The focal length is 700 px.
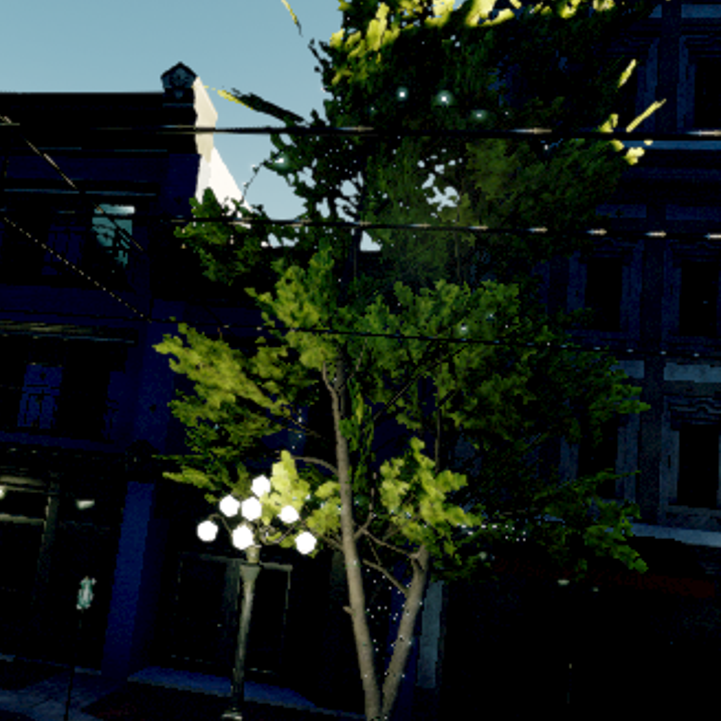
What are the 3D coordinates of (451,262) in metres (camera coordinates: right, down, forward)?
(1.51, -1.64, 12.43)

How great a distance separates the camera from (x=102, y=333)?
44.0ft

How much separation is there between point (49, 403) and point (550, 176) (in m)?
10.0

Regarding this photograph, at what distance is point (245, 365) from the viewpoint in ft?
26.9

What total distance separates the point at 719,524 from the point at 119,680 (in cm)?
1059

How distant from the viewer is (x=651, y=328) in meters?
12.9

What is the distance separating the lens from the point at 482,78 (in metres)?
8.57

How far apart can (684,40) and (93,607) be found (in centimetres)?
1517

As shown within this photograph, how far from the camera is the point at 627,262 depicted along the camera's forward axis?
43.9 feet

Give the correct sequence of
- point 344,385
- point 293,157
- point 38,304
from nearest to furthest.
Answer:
point 344,385
point 293,157
point 38,304

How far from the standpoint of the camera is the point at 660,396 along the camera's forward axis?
40.5 ft

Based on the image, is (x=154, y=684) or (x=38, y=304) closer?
(x=154, y=684)

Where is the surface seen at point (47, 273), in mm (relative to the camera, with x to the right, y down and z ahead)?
(-6413, -1734, 14030)

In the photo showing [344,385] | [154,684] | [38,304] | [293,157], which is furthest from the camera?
[38,304]

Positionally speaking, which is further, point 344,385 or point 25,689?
point 25,689

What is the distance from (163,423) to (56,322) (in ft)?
10.7

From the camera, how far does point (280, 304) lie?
7448 mm

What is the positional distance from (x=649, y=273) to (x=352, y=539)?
304 inches

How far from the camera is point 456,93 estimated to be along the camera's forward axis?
8157mm

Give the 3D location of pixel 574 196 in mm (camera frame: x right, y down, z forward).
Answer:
(2651, -2023, 9279)

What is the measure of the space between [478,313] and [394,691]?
4.78 m

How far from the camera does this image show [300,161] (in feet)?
33.9

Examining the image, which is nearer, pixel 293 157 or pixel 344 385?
pixel 344 385
